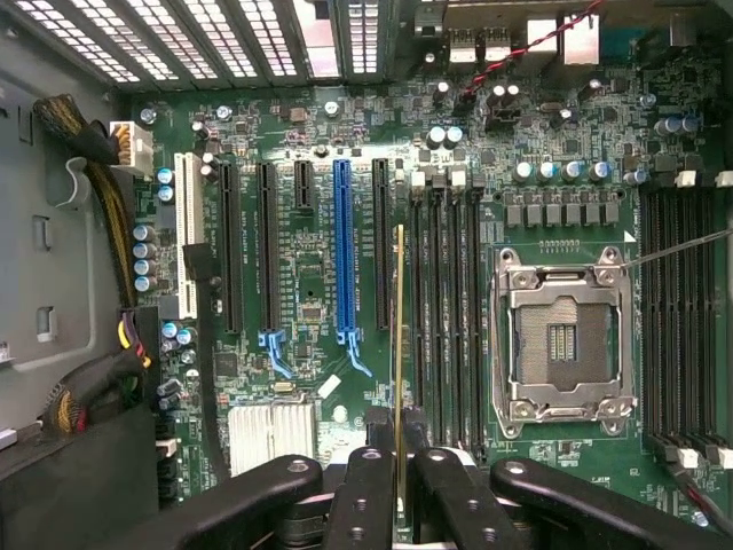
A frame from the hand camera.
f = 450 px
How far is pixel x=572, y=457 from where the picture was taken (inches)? 9.7 inches
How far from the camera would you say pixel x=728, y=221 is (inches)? 9.6 inches
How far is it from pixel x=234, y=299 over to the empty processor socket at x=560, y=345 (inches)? 6.9 inches
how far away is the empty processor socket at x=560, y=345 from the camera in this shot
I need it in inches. 9.5 inches
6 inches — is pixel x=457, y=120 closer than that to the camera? nope
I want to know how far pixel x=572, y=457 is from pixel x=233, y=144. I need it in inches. 9.9 inches
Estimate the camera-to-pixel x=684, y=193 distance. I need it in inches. 9.3 inches
